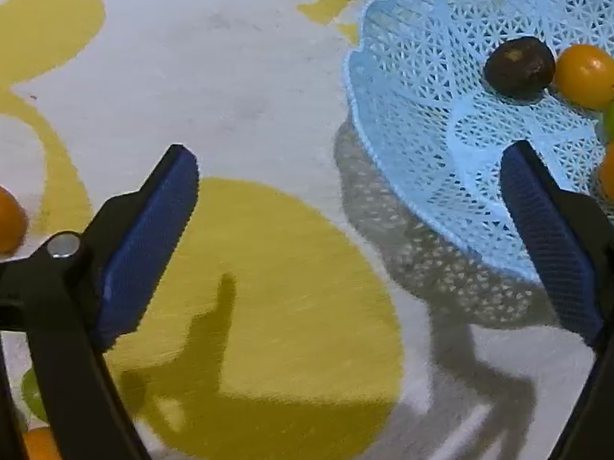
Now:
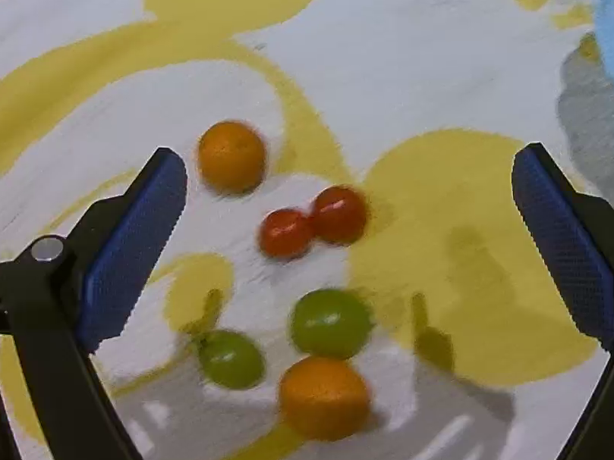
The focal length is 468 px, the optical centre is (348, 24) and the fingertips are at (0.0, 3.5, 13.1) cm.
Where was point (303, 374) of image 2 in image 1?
[29, 446]
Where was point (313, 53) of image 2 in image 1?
[80, 99]
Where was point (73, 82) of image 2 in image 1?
out of view
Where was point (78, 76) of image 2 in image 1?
out of view
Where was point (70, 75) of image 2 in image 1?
out of view
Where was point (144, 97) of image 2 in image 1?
out of view
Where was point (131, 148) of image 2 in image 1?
out of view
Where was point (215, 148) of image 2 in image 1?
out of view
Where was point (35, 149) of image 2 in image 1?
out of view
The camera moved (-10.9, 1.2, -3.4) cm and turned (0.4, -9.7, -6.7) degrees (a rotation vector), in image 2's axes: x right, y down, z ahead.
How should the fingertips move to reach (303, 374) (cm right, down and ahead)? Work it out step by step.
Same point in image 1: (29, 446)
Lens distortion: too large to triangulate
Depth ~ 14.2 cm
Right of the camera ~ -1.7 cm
Down from the camera ~ 13.5 cm
From the fingertips = (right, down, depth) - fingertips = (-1.7, 13.5, 14.2) - (0.0, 3.5, 13.1) = (-1.7, 10.0, 1.1) cm
Between the fingers? no
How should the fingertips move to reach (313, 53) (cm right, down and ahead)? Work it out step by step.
Same point in image 1: (80, 99)
Lens distortion: too large to triangulate
Depth ~ 32.9 cm
Right of the camera = (x - centre x) * depth / focal length = (313 - 348) * 32.9 / 468 = -2.5 cm
Down from the camera = (y - centre y) * depth / focal length = (53 - 24) * 32.9 / 468 = 2.0 cm
From the fingertips = (right, down, depth) - fingertips = (-2.5, 2.0, 32.9) - (0.0, 3.5, 13.1) = (-2.5, -1.5, 19.8) cm
Between the fingers? no
